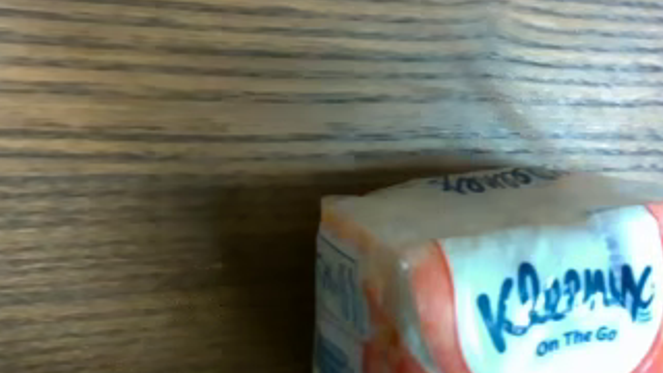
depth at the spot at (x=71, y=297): 9.2 centimetres.
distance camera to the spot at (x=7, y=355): 8.9 centimetres.
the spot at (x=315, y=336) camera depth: 10.6 centimetres.
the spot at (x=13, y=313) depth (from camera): 8.8 centimetres.
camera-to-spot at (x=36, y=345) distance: 9.1 centimetres.
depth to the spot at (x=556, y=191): 10.8 centimetres.
